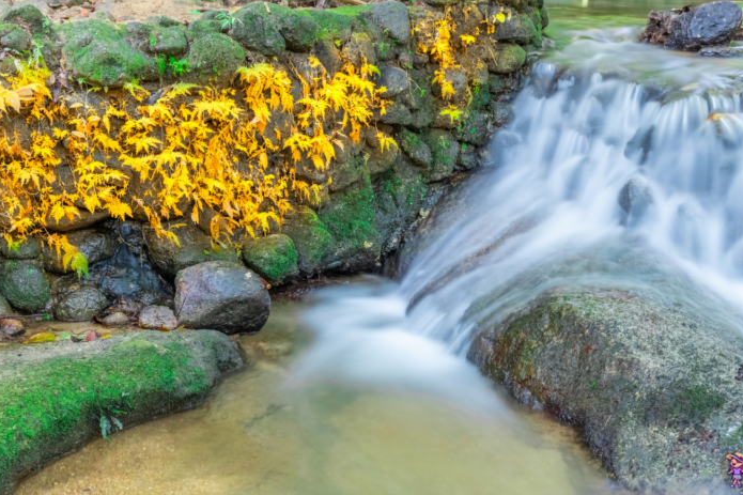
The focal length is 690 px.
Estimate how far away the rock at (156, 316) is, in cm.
447.7
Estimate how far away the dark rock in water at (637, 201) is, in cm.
533.2
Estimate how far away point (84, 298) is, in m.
4.535
